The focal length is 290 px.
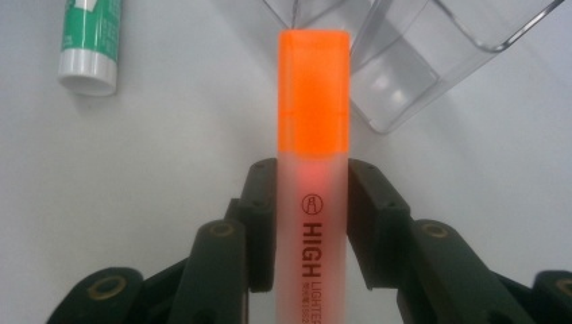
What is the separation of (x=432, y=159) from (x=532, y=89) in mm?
88

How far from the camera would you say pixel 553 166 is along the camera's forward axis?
0.179 meters

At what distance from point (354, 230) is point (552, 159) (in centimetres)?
17.6

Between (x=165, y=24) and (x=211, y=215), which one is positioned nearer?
(x=211, y=215)

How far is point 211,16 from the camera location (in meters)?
0.182

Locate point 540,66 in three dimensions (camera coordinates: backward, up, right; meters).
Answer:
(-0.193, 0.063, 0.169)

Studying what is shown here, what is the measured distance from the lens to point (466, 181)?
172 millimetres

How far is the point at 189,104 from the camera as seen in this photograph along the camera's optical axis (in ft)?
0.553

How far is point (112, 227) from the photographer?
151mm

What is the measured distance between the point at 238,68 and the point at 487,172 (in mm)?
162

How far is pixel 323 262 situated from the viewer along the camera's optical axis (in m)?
0.081

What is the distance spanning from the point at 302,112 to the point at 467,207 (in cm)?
14.2

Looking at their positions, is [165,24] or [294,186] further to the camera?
[165,24]

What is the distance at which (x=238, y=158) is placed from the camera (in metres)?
0.164

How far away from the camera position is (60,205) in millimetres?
151

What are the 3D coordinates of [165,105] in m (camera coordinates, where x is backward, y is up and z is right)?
(-0.167, 0.032, -0.069)

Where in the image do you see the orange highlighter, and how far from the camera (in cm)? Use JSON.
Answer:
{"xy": [313, 87], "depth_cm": 7.6}

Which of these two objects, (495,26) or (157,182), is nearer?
(157,182)
